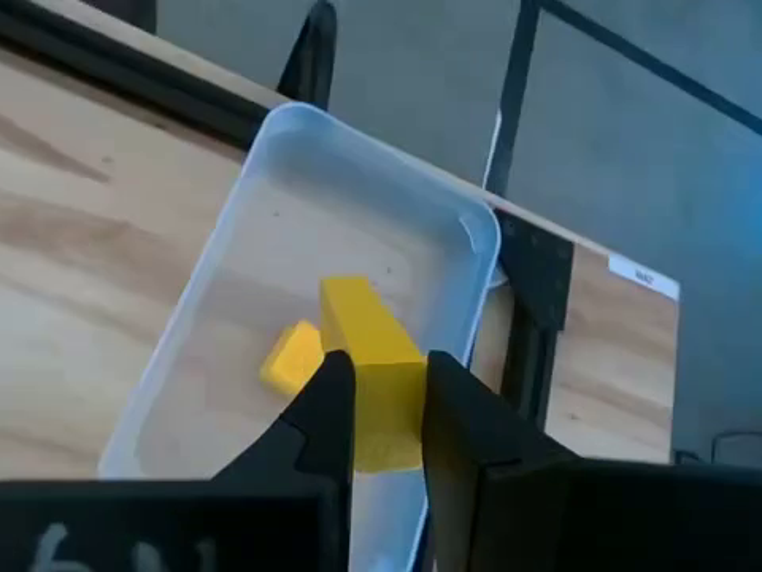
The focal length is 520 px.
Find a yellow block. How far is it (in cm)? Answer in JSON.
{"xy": [294, 359], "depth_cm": 23.9}
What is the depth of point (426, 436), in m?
0.080
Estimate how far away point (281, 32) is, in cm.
123.3
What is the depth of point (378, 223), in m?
0.303
